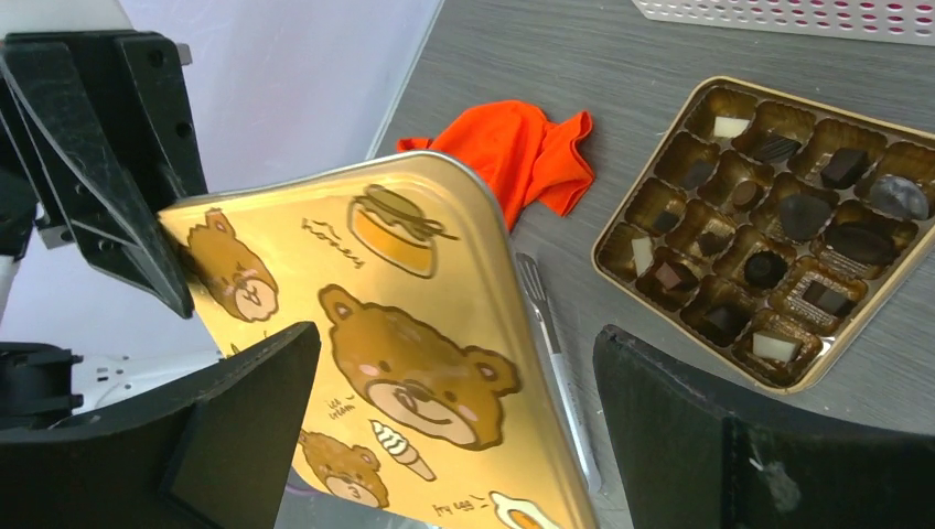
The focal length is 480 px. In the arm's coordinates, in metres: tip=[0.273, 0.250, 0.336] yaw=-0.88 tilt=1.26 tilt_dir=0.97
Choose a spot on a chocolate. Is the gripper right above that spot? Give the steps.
Chocolate: pixel (848, 164)
Where the gripper would land: (452, 328)
Offset right in the picture ≈ 0.112 m
Offset up in the picture ≈ 0.134 m
Picture right, in the arm's axes = (cos(yaw), sin(yaw)) = (cos(-0.88), sin(-0.88)) = (0.637, -0.771)
Picture up, in the arm's axes = (-sin(yaw), cos(yaw)) = (0.771, 0.637)
Move = offset right × picture right + offset up × picture up = 0.112 × (0.637, -0.771) + 0.134 × (0.771, 0.637) = (0.175, -0.001) m
Goal = tip + move = (0.273, 0.250) + (0.175, -0.001) = (0.448, 0.249) m
Length of the move = √(0.175² + (-0.001)²) = 0.175 m
Lined up (within 0.02 m)? 0.175 ≥ 0.02, so no
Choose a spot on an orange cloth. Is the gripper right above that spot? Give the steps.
Orange cloth: pixel (501, 138)
Where the gripper would land: (452, 328)
Offset right in the picture ≈ -0.180 m (measured in the arm's xy plane; from this camera angle, the point appears right of the landing spot)
Offset up in the picture ≈ 0.275 m
Picture right, in the arm's axes = (cos(yaw), sin(yaw)) = (cos(-0.88), sin(-0.88)) = (0.637, -0.771)
Picture up, in the arm's axes = (-sin(yaw), cos(yaw)) = (0.771, 0.637)
Move = offset right × picture right + offset up × picture up = -0.180 × (0.637, -0.771) + 0.275 × (0.771, 0.637) = (0.097, 0.314) m
Goal = tip + move = (0.273, 0.250) + (0.097, 0.314) = (0.370, 0.564) m
Length of the move = √(0.097² + 0.314²) = 0.329 m
Lined up (within 0.02 m)? 0.329 ≥ 0.02, so no
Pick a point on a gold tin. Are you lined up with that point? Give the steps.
Gold tin: pixel (829, 129)
Where the gripper would land: (452, 328)
Offset right in the picture ≈ 0.107 m
Offset up in the picture ≈ 0.158 m
Picture right, in the arm's axes = (cos(yaw), sin(yaw)) = (cos(-0.88), sin(-0.88)) = (0.637, -0.771)
Picture up, in the arm's axes = (-sin(yaw), cos(yaw)) = (0.771, 0.637)
Move = offset right × picture right + offset up × picture up = 0.107 × (0.637, -0.771) + 0.158 × (0.771, 0.637) = (0.190, 0.018) m
Goal = tip + move = (0.273, 0.250) + (0.190, 0.018) = (0.463, 0.268) m
Length of the move = √(0.190² + 0.018²) = 0.191 m
Lined up (within 0.02 m)? 0.191 ≥ 0.02, so no
